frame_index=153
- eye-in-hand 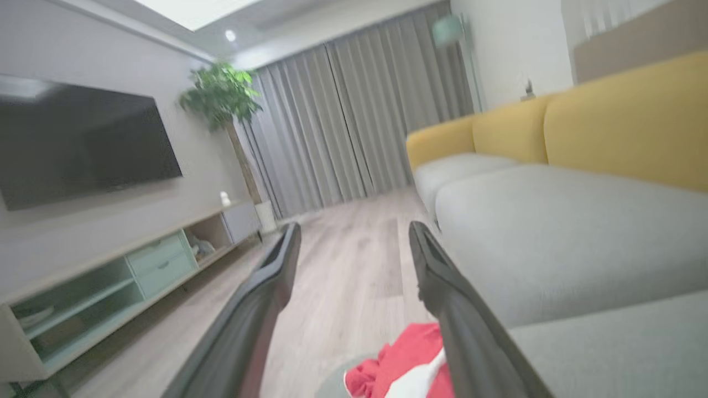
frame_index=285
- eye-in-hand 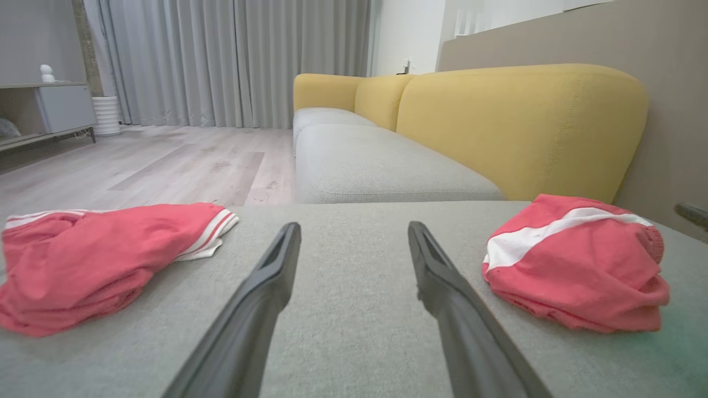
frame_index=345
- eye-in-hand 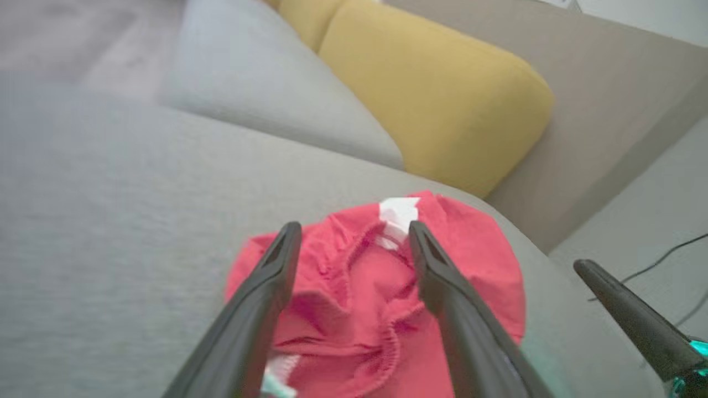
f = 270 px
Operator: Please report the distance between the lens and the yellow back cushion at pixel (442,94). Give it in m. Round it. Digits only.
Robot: 0.7
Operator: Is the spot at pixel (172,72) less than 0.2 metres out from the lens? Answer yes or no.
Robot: No.
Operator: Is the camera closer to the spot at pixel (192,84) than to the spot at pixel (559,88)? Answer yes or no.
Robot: Yes.
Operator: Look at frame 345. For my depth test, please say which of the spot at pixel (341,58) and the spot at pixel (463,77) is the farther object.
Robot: spot at pixel (341,58)
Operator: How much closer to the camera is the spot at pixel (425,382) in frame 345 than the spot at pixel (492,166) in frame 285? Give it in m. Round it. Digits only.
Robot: 0.7
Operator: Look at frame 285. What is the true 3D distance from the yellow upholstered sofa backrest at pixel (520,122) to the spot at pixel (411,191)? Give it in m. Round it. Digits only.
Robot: 0.4
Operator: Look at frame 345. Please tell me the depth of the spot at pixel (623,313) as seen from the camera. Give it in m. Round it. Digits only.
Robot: 0.2
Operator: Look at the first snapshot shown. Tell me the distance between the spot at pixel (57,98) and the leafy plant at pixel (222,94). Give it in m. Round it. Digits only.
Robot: 1.4
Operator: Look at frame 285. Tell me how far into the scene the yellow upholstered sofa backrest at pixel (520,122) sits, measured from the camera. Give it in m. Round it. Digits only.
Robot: 0.8
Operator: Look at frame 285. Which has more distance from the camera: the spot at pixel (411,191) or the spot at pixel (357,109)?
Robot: spot at pixel (357,109)
